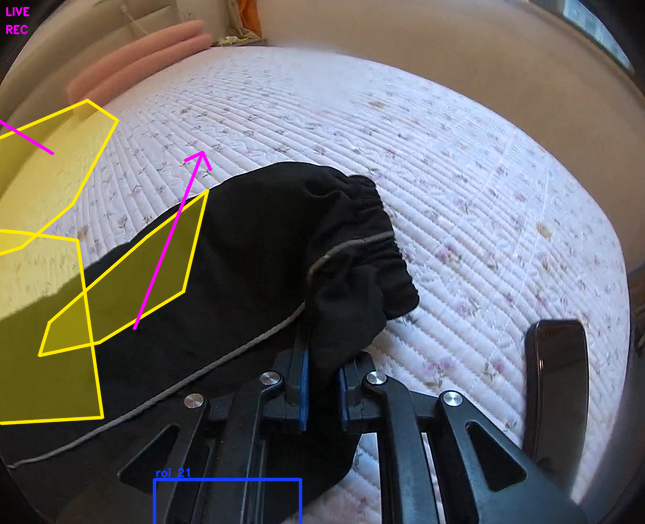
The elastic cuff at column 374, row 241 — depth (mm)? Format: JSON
{"answer_mm": 122}
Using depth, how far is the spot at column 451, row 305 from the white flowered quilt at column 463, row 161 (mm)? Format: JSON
{"answer_mm": 187}
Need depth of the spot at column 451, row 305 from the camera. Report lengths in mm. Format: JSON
{"answer_mm": 156}
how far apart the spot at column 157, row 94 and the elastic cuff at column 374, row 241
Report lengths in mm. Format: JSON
{"answer_mm": 734}
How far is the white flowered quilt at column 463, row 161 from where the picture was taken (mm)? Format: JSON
{"answer_mm": 237}
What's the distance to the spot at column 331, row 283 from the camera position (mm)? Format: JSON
{"answer_mm": 105}
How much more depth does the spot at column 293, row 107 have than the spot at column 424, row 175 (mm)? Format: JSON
{"answer_mm": 78}
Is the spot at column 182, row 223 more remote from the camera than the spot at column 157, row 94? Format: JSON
{"answer": false}
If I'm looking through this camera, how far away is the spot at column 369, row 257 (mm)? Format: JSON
{"answer_mm": 116}
